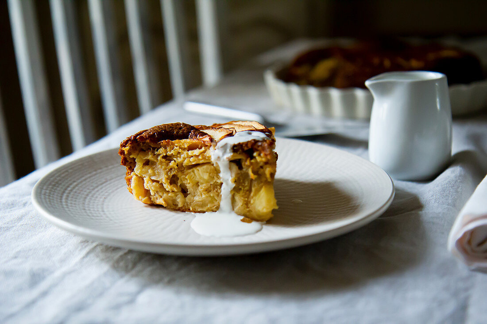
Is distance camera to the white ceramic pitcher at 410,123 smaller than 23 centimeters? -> no
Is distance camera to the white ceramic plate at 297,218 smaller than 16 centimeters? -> no
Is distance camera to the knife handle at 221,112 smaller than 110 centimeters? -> yes
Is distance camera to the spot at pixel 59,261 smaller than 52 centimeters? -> yes
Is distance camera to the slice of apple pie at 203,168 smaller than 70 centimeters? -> yes
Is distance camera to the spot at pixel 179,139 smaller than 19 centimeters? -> no
